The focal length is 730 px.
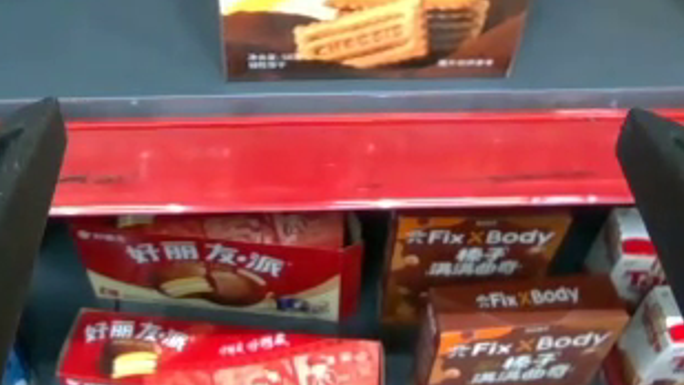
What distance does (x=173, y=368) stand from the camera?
1.707ft

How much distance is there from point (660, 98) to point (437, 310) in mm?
244

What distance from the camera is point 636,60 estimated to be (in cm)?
30.7

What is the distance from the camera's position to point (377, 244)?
654mm

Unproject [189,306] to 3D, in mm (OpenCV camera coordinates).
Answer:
(-138, 102, 658)

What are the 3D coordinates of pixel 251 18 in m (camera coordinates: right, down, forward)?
(-0.033, -0.063, 0.260)

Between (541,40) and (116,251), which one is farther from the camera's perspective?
(116,251)

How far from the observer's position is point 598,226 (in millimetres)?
564

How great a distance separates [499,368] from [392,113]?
11.92 inches

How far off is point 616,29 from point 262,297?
15.89 inches

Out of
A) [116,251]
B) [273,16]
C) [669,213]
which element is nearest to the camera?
[669,213]

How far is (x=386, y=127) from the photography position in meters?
0.279

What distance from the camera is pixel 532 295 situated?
51.3cm

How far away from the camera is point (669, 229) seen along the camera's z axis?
0.108 meters

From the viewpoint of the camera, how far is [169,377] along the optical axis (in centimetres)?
51.7

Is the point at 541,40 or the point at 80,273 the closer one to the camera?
the point at 541,40

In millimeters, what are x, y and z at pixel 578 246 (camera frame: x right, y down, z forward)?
(184, 41, 581)

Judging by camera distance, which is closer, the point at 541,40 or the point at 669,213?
the point at 669,213

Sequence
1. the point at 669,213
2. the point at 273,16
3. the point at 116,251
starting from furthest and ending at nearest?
the point at 116,251
the point at 273,16
the point at 669,213

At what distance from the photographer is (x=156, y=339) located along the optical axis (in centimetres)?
53.2

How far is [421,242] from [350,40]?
310mm

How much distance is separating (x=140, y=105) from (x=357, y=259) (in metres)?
0.347
